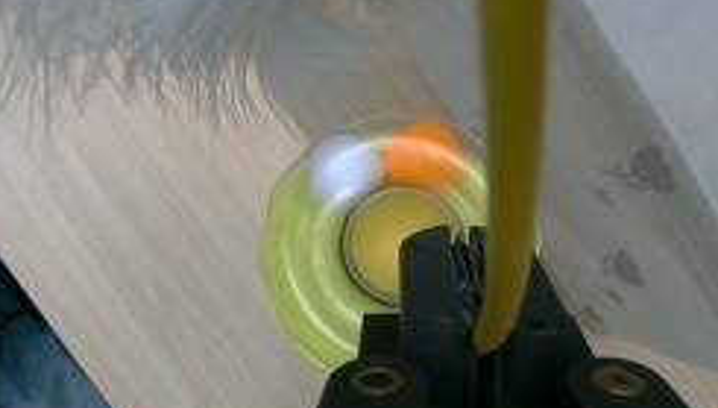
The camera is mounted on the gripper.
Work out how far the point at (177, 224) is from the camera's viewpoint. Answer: about 390 mm
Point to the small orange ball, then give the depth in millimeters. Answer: (420, 154), 171 mm
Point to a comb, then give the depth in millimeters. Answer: not in view
